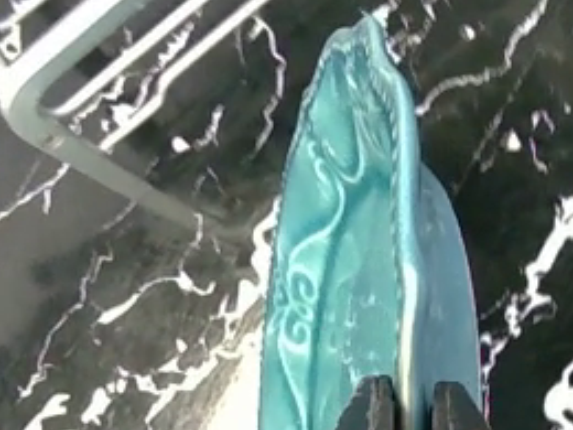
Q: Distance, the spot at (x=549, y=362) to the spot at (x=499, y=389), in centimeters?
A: ~2.1 cm
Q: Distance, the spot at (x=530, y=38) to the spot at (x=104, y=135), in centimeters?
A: ~18.1 cm
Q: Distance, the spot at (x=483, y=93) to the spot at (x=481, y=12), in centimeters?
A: ~3.4 cm
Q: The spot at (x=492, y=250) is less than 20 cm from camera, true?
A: no
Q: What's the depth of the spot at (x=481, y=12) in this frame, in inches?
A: ~13.5 in
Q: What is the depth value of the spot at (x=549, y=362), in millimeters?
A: ~300 mm
